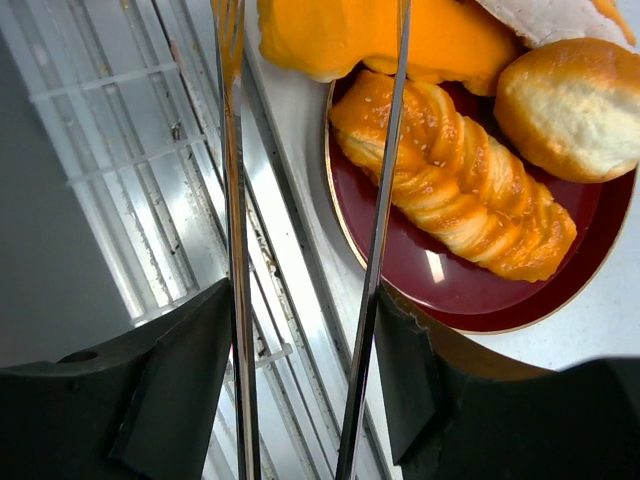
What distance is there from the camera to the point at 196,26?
26.8 cm

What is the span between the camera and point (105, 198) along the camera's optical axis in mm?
256

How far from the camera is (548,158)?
29.2 cm

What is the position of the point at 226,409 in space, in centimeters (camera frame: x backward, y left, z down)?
(-29.4, 7.1, 12.4)

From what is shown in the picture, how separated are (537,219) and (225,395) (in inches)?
11.05

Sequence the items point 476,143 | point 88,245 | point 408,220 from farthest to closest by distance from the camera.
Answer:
point 408,220, point 476,143, point 88,245

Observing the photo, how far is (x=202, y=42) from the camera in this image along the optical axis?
0.270m

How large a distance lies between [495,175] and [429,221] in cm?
6.6

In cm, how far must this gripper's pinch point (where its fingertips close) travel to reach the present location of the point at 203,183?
15.9

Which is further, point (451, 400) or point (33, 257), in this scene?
point (33, 257)

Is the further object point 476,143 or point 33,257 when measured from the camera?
point 476,143

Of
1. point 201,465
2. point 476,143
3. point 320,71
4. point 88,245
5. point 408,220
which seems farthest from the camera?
point 408,220

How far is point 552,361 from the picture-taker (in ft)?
1.259

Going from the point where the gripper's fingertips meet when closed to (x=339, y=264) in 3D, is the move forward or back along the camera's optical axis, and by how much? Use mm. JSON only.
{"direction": "forward", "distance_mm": 157}

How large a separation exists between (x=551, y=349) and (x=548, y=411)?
40.5cm

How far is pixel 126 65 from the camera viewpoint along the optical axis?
254 millimetres

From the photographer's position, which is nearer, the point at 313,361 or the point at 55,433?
the point at 55,433

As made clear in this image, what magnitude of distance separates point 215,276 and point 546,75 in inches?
10.68

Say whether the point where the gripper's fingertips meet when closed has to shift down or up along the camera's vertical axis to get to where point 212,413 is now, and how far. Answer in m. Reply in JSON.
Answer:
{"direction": "down", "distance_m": 0.035}

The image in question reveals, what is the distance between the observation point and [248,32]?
271 mm

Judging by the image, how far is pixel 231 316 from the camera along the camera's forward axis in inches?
5.47

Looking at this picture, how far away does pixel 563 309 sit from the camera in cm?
38.2

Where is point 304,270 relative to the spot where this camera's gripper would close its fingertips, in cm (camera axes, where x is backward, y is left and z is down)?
(-15.6, 0.6, 0.2)

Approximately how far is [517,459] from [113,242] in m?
0.269

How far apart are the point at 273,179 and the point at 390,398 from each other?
0.683ft

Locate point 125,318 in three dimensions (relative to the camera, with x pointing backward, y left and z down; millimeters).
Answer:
(-267, 133, 50)

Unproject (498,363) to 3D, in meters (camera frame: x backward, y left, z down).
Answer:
(-0.074, -0.034, 0.022)
